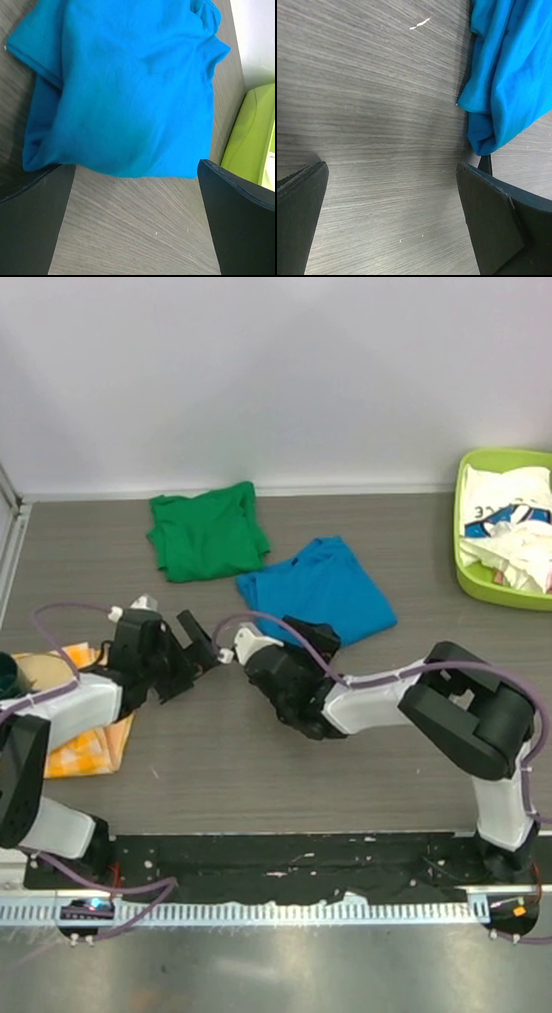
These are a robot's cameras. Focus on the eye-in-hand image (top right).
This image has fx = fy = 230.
If the hand keeps moving straight where it points, how far until the fingertips are level with the blue t-shirt @ column 516, row 74?
approx. 10.6 centimetres
Checking alignment with the blue t-shirt @ column 516, row 74: does the arm go left or right?
right
